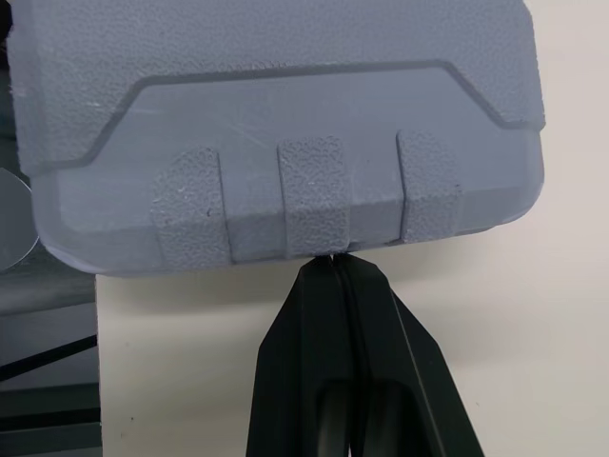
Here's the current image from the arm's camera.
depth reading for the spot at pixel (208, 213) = 72 millimetres
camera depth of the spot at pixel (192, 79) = 73 millimetres
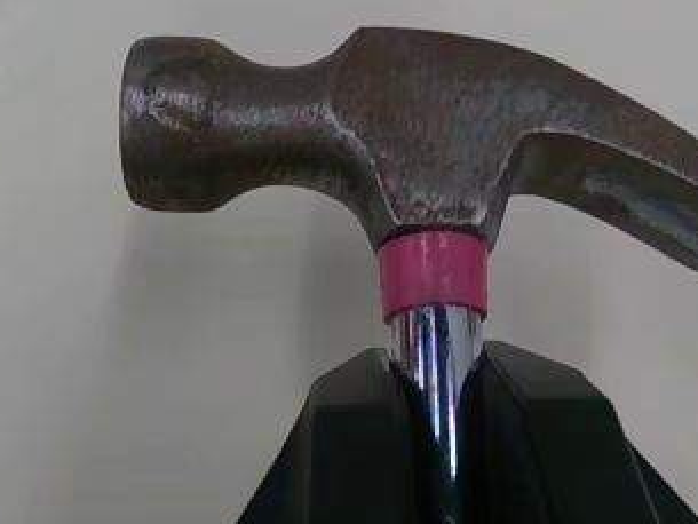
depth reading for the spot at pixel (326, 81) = 105 millimetres
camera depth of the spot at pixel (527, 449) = 70 millimetres
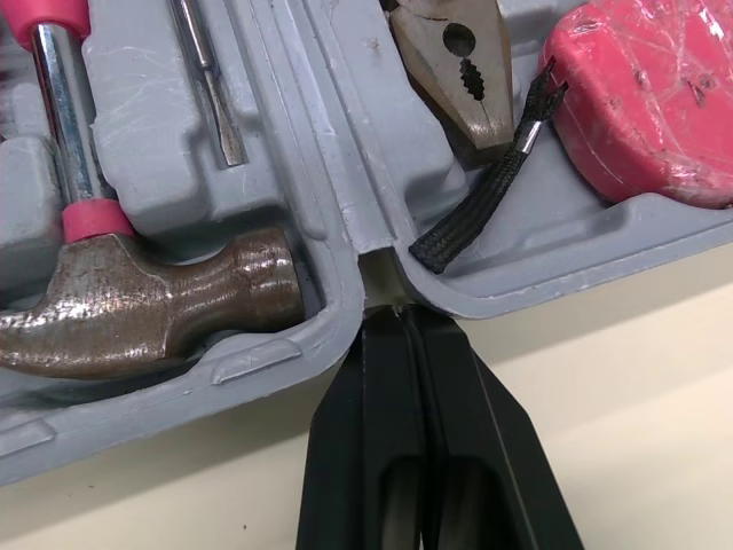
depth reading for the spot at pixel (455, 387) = 69 millimetres
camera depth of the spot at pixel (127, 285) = 85 millimetres
